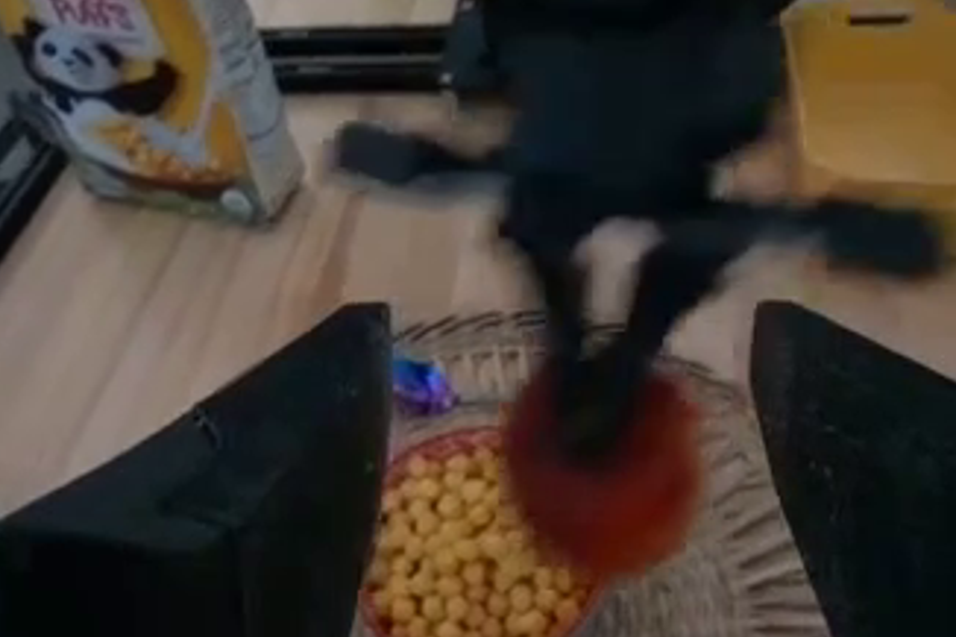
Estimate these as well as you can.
1. Tell me which way, left or right, the TCP should go for the small bowl at (461, 441). Tell me briefly.
Hmm, left.
2. Would moving the gripper 0.7 meters in its pointing direction leave it still before the small bowl at (461, 441)?
No.
